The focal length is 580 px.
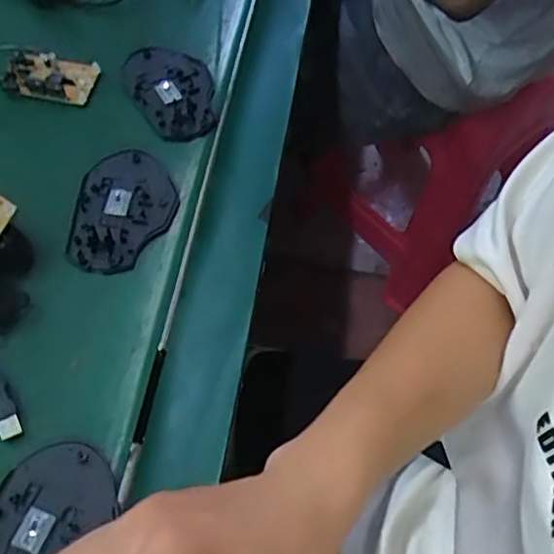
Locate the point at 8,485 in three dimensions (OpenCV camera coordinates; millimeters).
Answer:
(-158, 123, 344)

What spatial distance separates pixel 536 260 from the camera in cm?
34.0

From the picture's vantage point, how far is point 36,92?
51.3 cm

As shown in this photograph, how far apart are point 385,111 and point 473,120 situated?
0.524ft

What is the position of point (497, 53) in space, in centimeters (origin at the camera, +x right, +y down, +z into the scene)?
(29.8, -30.2, 79.2)

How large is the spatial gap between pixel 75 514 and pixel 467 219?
98.6 centimetres

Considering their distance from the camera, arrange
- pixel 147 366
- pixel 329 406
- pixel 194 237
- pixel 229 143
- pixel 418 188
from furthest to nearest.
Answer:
pixel 418 188
pixel 229 143
pixel 194 237
pixel 147 366
pixel 329 406

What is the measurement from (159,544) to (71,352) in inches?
7.60

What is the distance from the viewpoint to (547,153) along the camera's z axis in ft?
1.205

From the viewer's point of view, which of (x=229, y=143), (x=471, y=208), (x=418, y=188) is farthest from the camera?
(x=418, y=188)

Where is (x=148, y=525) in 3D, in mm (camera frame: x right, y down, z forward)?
(-52, 101, 237)

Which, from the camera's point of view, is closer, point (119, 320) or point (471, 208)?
point (119, 320)

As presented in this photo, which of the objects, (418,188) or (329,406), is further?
(418,188)

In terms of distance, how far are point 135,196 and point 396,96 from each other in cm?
55.6

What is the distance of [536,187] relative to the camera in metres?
0.361

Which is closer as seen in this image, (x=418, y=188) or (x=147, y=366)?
(x=147, y=366)

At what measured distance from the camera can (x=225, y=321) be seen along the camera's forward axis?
404 millimetres

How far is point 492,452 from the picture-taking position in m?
0.399

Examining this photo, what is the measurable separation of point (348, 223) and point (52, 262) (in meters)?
0.926

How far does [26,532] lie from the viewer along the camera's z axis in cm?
33.0

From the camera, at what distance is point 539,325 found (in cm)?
34.3

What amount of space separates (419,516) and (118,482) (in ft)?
0.754

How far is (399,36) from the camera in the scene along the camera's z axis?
2.596ft
